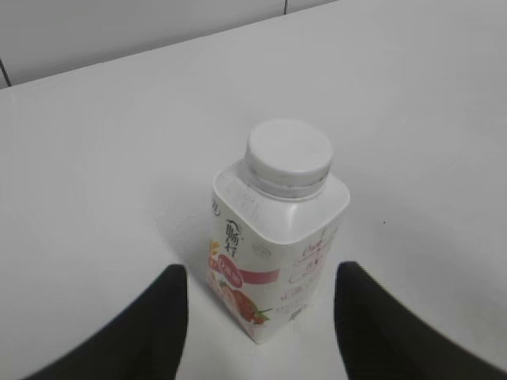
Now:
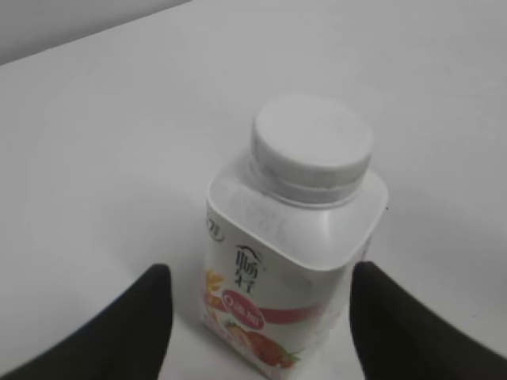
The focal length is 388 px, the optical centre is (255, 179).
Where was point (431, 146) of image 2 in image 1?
[434, 186]
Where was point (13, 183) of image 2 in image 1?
[69, 166]
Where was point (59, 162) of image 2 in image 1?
[106, 155]
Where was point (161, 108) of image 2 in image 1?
[197, 122]
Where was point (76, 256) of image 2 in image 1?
[103, 229]
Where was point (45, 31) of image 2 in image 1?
[120, 48]
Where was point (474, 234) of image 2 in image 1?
[451, 271]
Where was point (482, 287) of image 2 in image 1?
[443, 319]
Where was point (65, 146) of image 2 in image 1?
[114, 143]
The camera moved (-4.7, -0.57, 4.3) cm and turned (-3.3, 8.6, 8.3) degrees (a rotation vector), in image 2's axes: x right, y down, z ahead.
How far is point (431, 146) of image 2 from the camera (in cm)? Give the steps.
Match in image 1: (434, 186)
Lens distortion: small
With the camera's turn undone = (434, 186) rotated by (3.3, -8.6, -8.3) degrees = (366, 143)
Disparity in x = 366 - 431 = -65 px
Pixels from centre = 366 - 255 = 111 px
Depth = (focal length * move right - pixels from centre * move ahead) / disparity = (388 * (-4.7) - 111 * 4.3) / (-65) = (-1823.6 - 477.3) / (-65) = -2300.9 / (-65) = 35.4 cm
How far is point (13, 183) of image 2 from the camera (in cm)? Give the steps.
Match in image 1: (69, 166)
Lens distortion: small
With the camera's turn undone = (69, 166) rotated by (3.3, -8.6, -8.3) degrees = (-11, 175)
Disparity in x = -11 - 13 = -24 px
Pixels from centre = -11 - 255 = -266 px
Depth = (focal length * move right - pixels from centre * move ahead) / disparity = (388 * (-4.7) - (-266) * 4.3) / (-24) = (-1823.6 - (-1143.8)) / (-24) = -679.8 / (-24) = 28.3 cm
